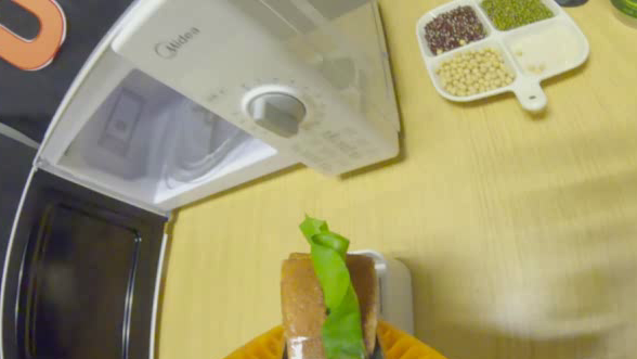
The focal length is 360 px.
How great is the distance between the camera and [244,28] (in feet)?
0.576

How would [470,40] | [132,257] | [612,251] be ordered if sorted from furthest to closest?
[132,257]
[470,40]
[612,251]

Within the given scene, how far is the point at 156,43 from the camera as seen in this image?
7.04 inches

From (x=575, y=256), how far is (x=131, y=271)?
0.550 meters

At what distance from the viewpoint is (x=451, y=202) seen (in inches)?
10.72

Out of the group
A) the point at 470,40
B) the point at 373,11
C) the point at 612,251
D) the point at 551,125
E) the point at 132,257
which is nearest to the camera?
the point at 612,251

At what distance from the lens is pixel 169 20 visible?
6.44 inches

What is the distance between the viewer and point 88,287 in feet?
1.308

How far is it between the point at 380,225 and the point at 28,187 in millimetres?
471

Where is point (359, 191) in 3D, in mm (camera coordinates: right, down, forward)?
(39, 13, 331)

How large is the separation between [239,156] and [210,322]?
24.1 cm

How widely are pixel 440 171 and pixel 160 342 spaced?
1.586 feet

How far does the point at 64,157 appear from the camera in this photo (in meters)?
0.397

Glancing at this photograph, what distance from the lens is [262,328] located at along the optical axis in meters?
0.336

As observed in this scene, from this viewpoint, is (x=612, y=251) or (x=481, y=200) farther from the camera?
(x=481, y=200)

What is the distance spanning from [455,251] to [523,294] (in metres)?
0.069

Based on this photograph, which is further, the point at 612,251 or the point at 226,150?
the point at 226,150

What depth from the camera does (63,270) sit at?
14.86 inches

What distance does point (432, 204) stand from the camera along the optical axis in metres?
0.282

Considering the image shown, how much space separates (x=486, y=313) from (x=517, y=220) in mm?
83

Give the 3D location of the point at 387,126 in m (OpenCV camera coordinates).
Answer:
(0.059, -0.052, 0.288)

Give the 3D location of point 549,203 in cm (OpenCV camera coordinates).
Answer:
(17.4, 1.9, 21.8)

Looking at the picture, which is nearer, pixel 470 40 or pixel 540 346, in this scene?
pixel 540 346
